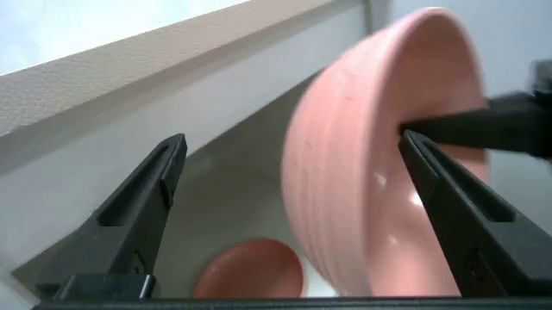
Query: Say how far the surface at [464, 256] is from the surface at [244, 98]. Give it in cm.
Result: 17.5 cm.
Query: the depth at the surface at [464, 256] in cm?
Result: 8.8 cm.
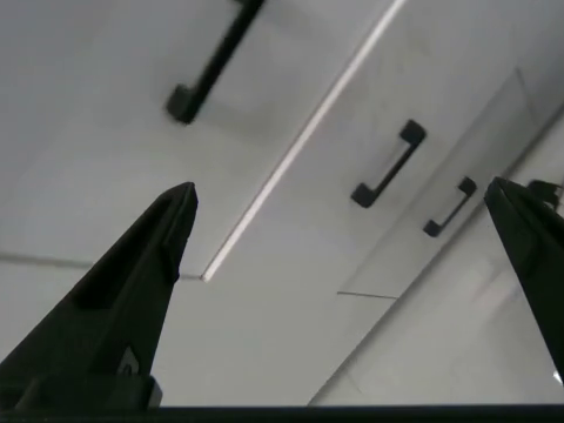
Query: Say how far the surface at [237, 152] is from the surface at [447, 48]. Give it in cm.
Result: 21.9 cm.
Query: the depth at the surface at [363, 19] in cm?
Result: 29.8 cm.
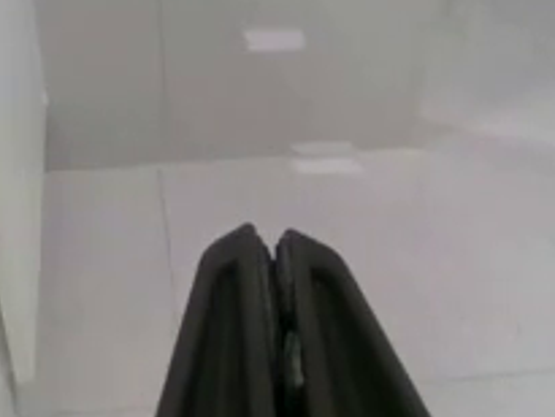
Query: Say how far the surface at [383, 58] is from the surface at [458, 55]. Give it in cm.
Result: 23.8 cm.
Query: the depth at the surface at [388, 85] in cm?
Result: 145.3 cm.
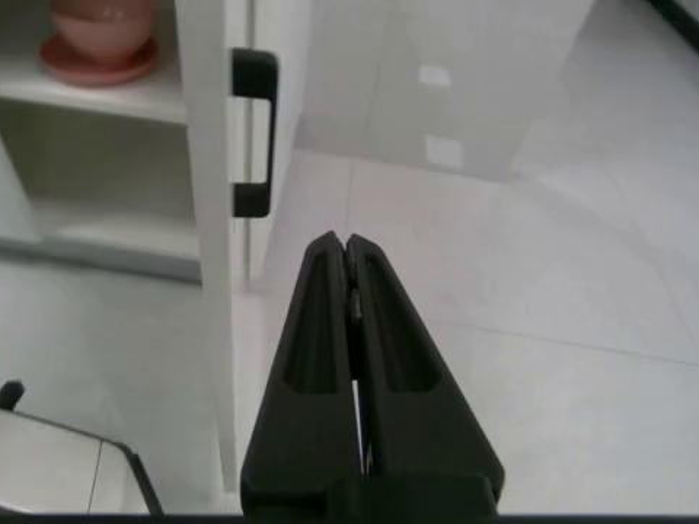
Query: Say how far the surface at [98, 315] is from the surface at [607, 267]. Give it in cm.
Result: 112.9 cm.
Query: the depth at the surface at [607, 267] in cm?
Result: 116.4 cm.
